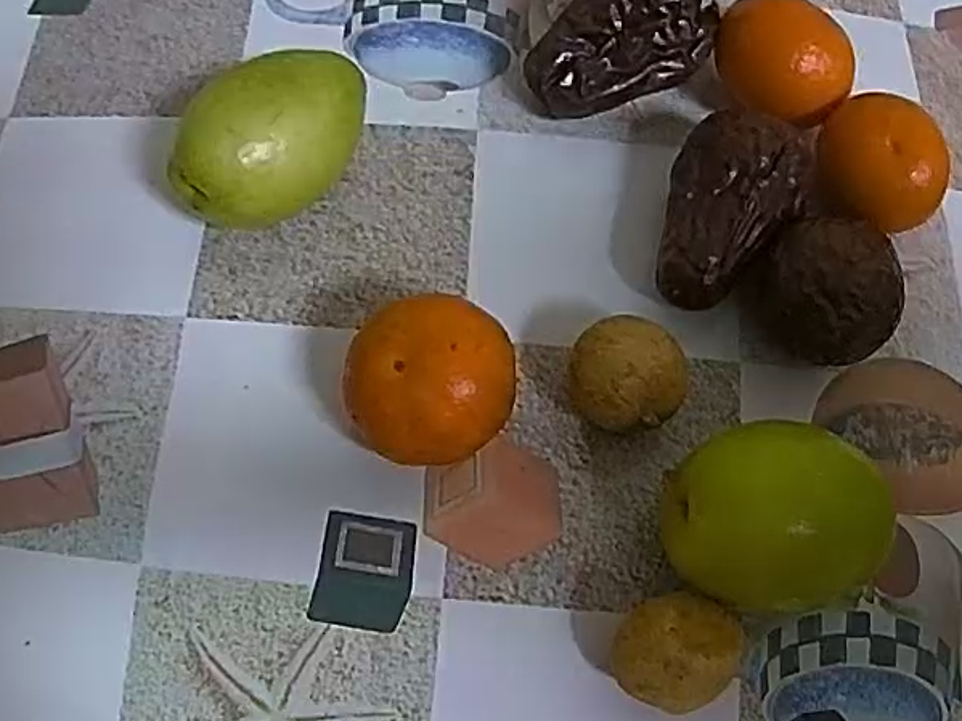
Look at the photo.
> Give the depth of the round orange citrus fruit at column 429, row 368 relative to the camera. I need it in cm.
Approx. 19.5 centimetres
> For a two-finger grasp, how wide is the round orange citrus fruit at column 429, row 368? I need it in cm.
Approx. 3.5 centimetres
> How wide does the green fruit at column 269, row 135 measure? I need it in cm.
Approx. 4.2 centimetres
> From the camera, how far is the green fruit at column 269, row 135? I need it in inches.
Approx. 8.3 inches
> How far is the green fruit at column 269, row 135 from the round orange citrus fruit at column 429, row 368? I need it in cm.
Approx. 6.5 centimetres
